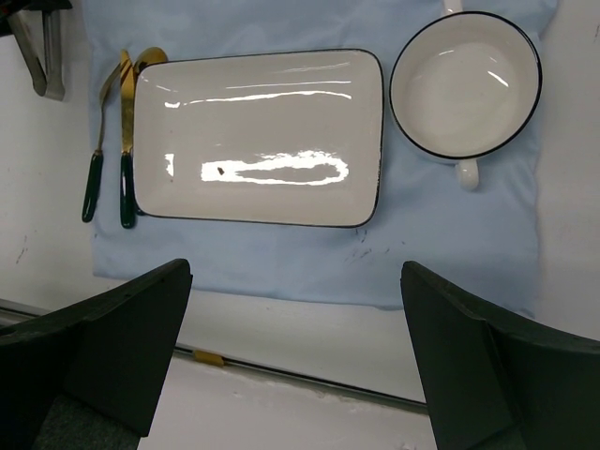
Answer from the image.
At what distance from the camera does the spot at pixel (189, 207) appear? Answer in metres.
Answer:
0.373 m
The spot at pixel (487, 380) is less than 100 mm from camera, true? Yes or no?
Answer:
yes
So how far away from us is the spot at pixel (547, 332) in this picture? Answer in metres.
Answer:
0.076 m
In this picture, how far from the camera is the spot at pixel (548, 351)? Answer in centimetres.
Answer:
5.7 cm
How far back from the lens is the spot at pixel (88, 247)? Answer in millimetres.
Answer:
436 mm
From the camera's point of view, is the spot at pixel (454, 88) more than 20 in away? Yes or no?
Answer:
no
